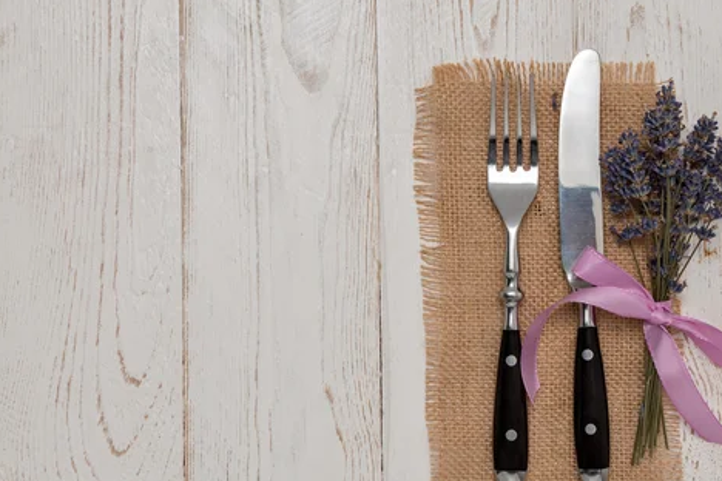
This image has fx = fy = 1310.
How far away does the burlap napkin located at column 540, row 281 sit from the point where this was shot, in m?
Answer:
~0.657 m.
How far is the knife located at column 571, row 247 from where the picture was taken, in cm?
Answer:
~64.9 cm.
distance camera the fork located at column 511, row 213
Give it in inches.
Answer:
~25.7 in.
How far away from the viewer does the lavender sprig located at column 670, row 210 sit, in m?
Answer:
~0.632 m.
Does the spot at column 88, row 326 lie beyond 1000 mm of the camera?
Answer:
No.
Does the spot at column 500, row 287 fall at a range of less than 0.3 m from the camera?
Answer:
No.
